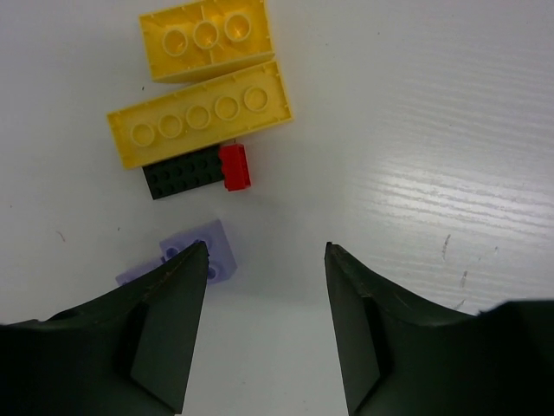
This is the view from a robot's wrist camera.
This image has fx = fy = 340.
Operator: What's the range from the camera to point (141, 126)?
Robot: approx. 18.0 cm
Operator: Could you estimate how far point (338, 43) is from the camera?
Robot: approx. 17.7 cm
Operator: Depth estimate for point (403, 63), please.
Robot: approx. 17.5 cm
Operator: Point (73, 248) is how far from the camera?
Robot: approx. 21.3 cm
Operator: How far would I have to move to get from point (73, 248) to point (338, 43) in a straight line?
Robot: approx. 20.0 cm
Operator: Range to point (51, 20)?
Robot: approx. 19.1 cm
